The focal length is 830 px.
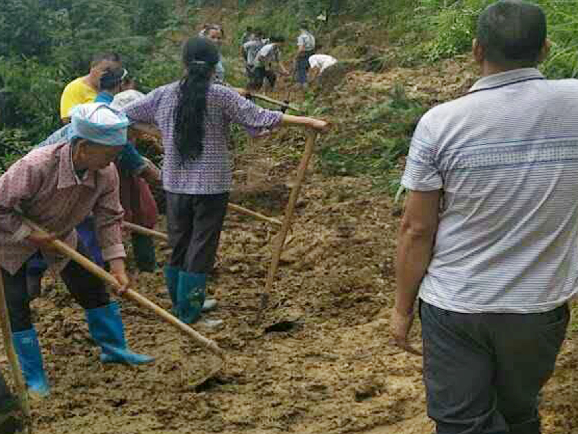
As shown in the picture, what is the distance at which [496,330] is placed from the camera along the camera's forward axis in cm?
254

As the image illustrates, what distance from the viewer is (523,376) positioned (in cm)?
263

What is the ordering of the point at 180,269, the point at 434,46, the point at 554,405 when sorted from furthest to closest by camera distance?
the point at 434,46
the point at 180,269
the point at 554,405

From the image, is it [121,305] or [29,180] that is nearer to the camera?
[29,180]

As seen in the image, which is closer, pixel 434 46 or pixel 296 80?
pixel 434 46

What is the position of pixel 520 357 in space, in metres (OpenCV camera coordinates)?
(0.71, 0.43, 2.58)

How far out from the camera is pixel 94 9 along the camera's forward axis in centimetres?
999

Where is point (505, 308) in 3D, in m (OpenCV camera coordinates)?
(0.65, 0.28, 2.52)

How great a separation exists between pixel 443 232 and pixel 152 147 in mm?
6344

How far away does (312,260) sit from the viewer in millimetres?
7052

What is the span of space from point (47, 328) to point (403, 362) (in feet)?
8.22

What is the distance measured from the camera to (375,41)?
1735 cm

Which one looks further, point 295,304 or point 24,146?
point 24,146

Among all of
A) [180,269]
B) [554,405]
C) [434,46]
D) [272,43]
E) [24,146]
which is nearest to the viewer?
[554,405]

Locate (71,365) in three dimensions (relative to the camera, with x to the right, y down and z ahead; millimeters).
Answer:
(-1339, 910, 5058)

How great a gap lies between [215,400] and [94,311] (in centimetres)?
90

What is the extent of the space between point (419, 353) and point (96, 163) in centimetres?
193

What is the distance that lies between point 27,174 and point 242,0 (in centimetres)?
2208

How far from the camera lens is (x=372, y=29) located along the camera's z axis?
60.2ft

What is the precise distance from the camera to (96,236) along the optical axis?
4816 millimetres

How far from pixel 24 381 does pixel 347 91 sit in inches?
310

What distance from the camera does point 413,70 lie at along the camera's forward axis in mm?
11268

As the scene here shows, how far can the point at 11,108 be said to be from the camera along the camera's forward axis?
973 cm
